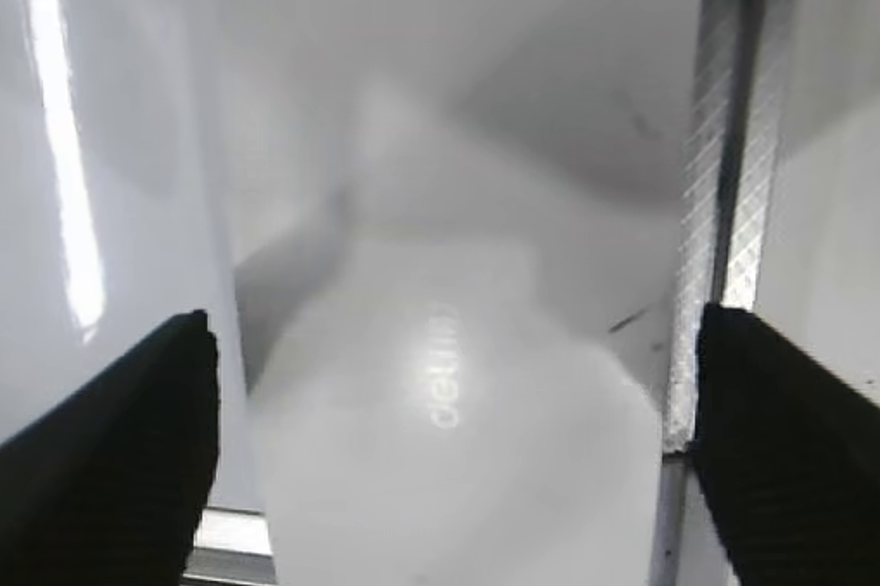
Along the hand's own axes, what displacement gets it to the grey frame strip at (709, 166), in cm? 4.1 to the right, 2.0 up and 2.3 forward
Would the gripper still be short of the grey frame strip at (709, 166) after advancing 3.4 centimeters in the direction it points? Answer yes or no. No.
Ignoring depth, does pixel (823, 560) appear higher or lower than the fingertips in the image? Lower.
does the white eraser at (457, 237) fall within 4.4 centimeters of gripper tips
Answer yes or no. Yes.
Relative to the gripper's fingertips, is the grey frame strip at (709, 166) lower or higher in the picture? Higher.
